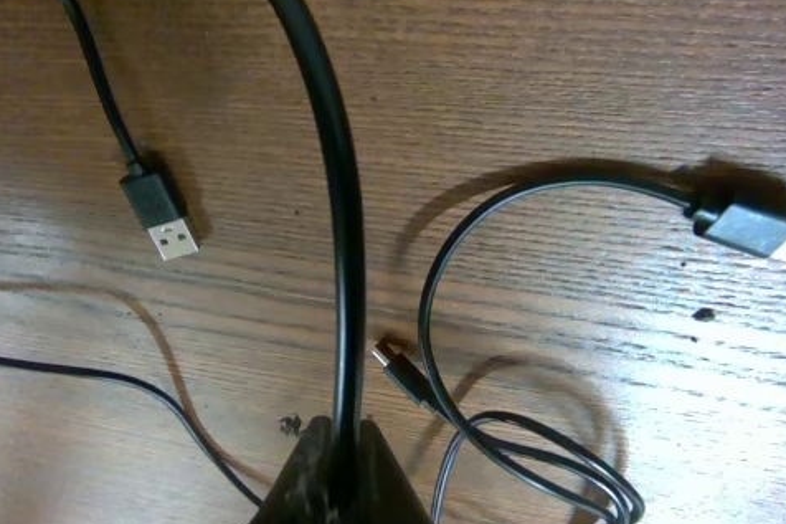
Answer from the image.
(1) the USB plug at pixel 157,200, width
Answer in cm. Number only.
Solution: 1.5
